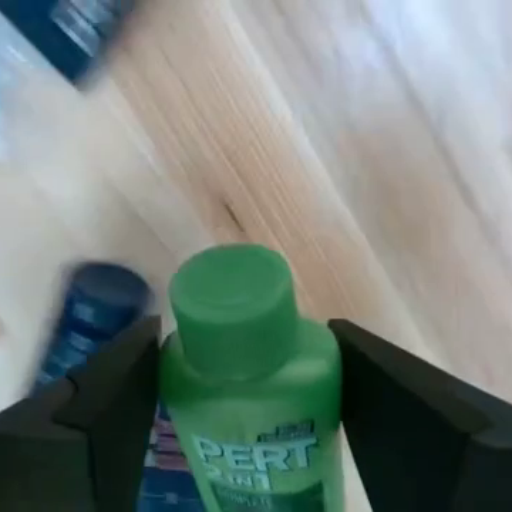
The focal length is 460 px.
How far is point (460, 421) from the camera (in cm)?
6.1
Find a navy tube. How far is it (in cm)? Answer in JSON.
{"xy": [88, 320], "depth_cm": 14.5}
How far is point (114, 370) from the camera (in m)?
0.076
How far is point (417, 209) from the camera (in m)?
0.148
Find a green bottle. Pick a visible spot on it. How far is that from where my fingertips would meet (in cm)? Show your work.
Where the fingertips would meet: pixel (246, 337), depth ≈ 10.9 cm
Green bottle: pixel (246, 391), depth ≈ 8.0 cm
Forward = object depth - fingertip depth = 8.0 - 10.9 = -2.9 cm
Right of the fingertips ≈ -0.3 cm
Down from the fingertips ≈ 0.5 cm
Distance = √(forward² + right² + down²) = √((-2.9)² + (-0.3)² + 0.5²) = 3.0 cm
